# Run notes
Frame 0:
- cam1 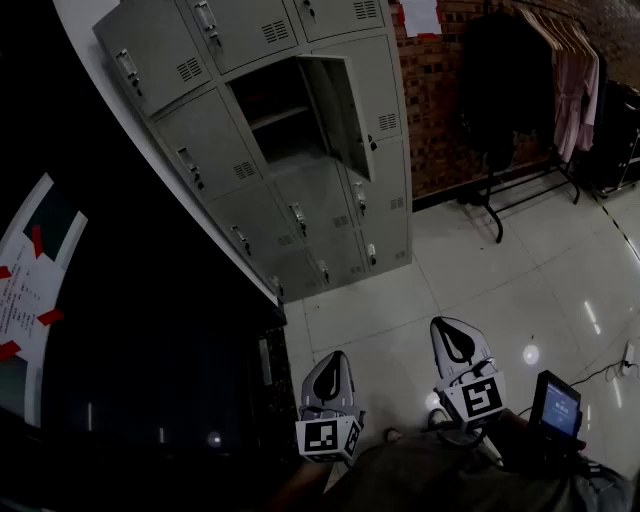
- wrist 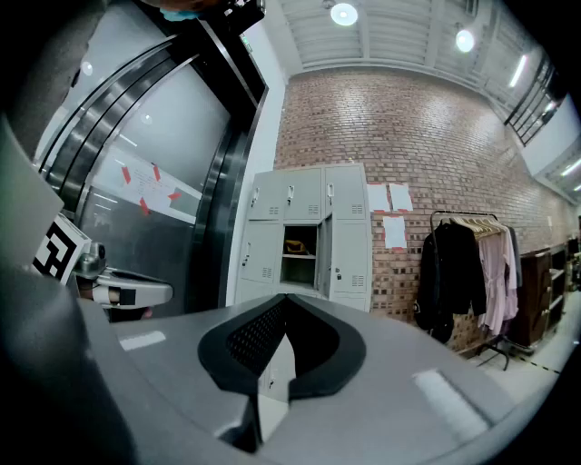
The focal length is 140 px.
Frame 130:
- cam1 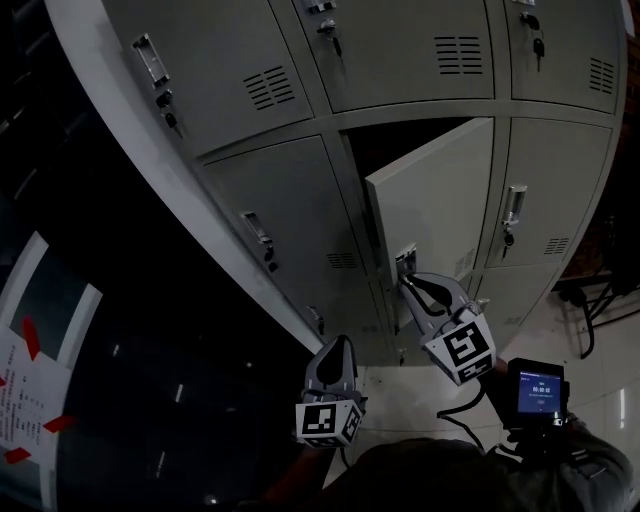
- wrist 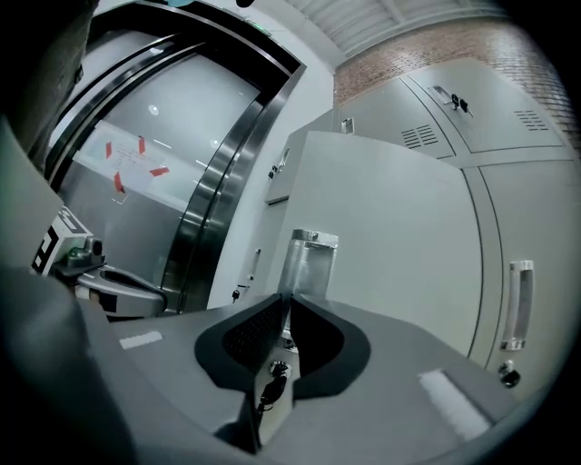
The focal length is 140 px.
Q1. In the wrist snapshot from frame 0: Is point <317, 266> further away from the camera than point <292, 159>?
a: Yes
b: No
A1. b

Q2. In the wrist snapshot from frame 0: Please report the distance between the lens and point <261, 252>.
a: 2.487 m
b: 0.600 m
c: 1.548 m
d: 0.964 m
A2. d

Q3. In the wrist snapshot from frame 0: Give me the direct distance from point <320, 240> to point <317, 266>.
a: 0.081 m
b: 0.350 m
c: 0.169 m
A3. c

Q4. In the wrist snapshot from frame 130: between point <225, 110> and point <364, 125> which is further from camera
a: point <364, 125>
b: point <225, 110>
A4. b

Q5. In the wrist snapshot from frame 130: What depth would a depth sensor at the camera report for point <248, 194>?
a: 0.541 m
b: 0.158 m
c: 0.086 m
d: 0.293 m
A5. a

